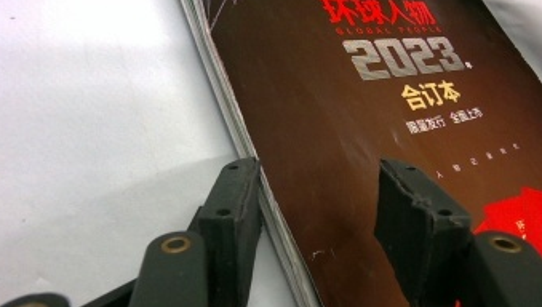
* **the surface at (320, 285)-the magazine at (400, 114) closer to camera:** surface at (320, 285)
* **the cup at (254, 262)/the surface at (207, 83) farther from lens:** not in frame
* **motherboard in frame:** NO
